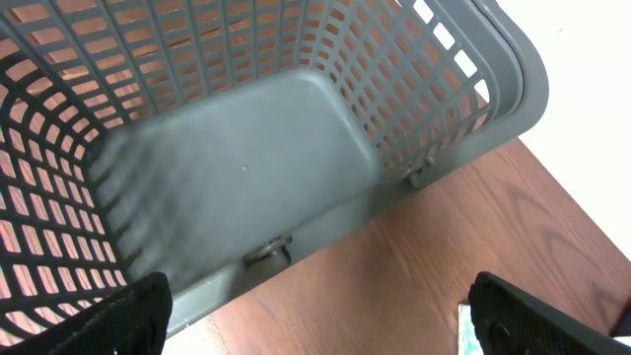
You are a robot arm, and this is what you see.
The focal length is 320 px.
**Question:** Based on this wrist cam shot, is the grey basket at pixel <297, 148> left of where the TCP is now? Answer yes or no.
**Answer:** yes

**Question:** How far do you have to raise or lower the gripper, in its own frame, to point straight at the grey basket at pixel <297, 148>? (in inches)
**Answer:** down: 3.8 inches

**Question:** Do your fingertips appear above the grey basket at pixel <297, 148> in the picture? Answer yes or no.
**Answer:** no

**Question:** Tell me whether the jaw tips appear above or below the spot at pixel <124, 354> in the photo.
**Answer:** above

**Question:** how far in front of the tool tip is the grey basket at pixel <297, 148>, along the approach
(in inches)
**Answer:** 14.7 inches

